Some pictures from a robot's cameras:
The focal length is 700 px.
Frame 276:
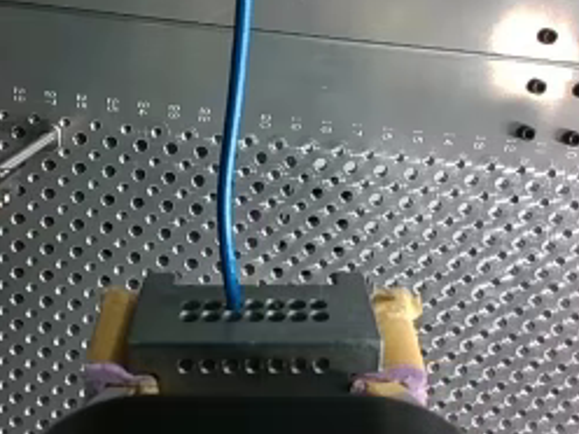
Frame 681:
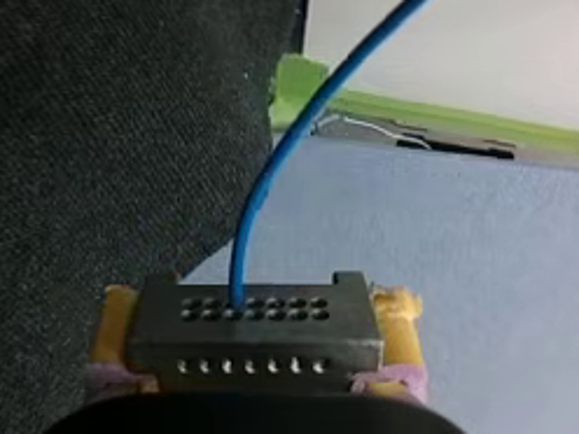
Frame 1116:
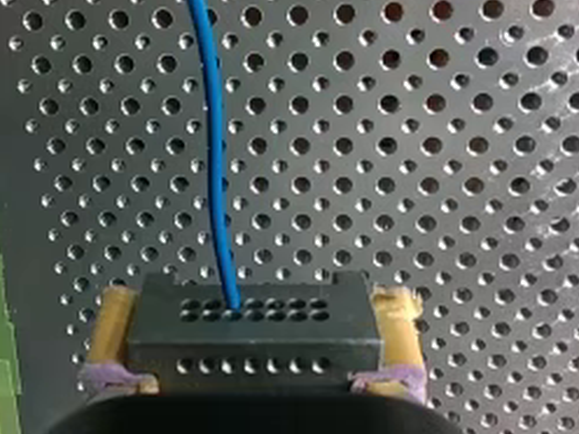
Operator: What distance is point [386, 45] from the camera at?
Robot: 30.3 centimeters
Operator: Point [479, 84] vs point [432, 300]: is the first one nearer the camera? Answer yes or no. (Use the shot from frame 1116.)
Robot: Yes
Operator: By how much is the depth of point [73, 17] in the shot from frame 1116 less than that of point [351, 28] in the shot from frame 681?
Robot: 26.4 centimeters
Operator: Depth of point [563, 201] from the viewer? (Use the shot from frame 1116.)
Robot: 33.3 centimeters
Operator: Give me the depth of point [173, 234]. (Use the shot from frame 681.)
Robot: 42.3 centimeters
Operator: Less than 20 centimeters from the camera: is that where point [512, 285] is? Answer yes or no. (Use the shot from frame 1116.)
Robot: No
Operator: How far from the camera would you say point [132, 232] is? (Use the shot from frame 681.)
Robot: 40.1 centimeters
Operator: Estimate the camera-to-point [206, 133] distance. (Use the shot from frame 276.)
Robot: 43.5 centimeters
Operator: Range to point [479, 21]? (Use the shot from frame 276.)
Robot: 42.0 centimeters
